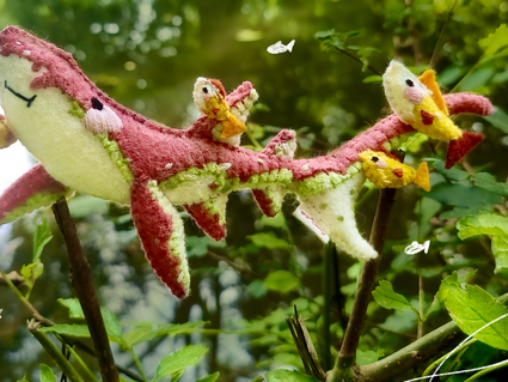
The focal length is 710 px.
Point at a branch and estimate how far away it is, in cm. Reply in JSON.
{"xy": [361, 298], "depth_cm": 34.5}
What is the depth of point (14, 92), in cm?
28.1
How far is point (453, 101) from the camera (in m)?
0.333
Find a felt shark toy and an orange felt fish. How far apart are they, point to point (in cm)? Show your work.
Felt shark toy: pixel (165, 159), depth: about 29.8 cm
Orange felt fish: pixel (426, 109), depth: about 30.6 cm
Difference across the image: about 11.3 cm
Depth difference = 30.6 - 29.8 = 0.8 cm
Distance = sqrt(difference across the image^2 + depth difference^2) = sqrt(11.3^2 + 0.8^2) = 11.3 cm
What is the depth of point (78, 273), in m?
0.309
